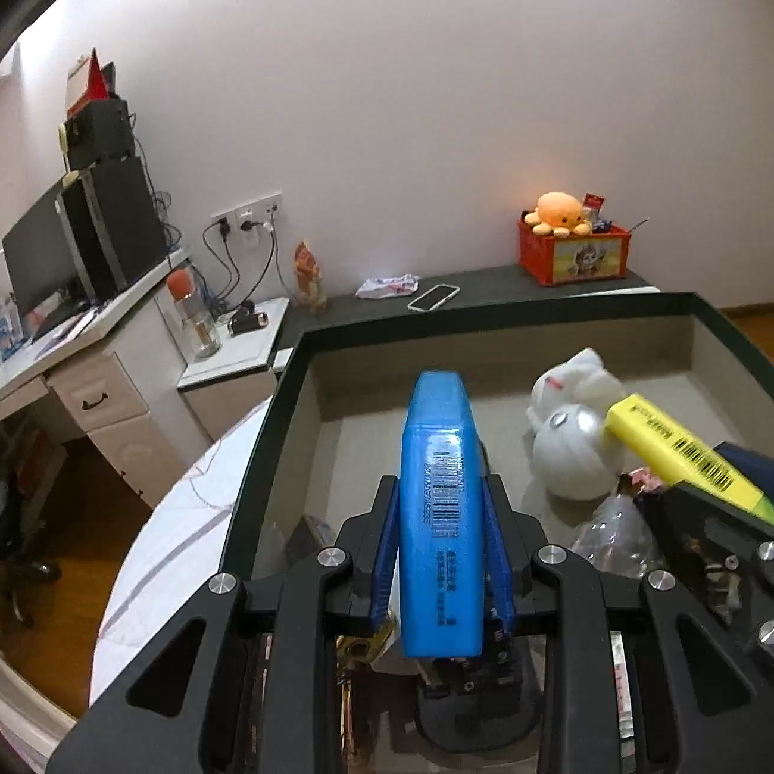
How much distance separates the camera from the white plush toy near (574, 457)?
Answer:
It's 0.143 meters away.
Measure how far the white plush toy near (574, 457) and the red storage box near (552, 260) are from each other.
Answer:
About 0.968 meters, straight-line.
